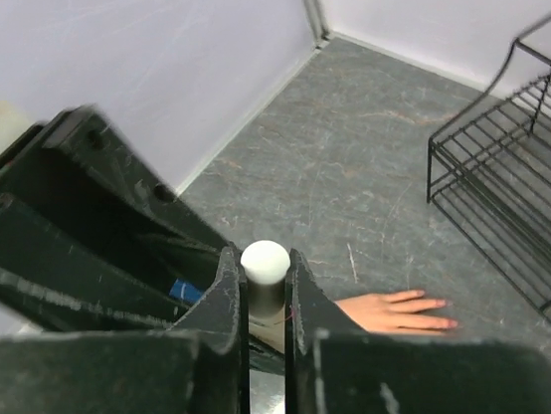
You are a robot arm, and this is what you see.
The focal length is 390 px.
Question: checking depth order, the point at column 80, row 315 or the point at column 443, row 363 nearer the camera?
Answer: The point at column 443, row 363 sits closer.

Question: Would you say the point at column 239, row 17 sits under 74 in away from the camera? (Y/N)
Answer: Y

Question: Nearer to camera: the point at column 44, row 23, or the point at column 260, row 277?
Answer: Looks like the point at column 260, row 277.

